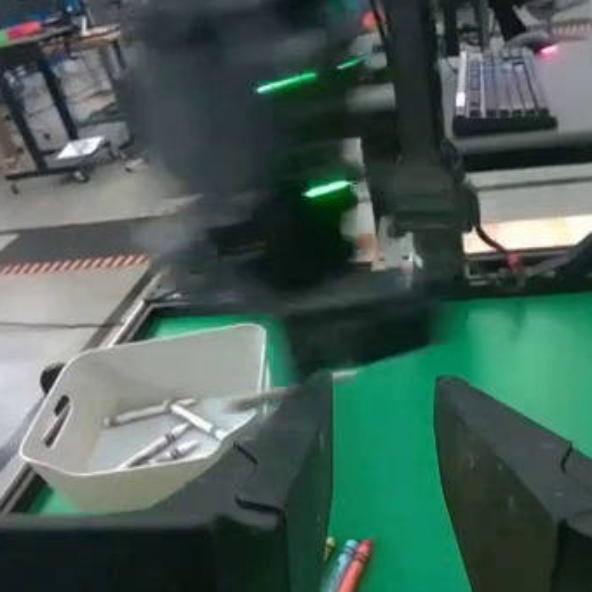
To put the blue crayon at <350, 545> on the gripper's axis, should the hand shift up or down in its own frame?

down

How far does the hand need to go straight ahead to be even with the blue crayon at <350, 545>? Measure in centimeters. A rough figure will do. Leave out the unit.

22

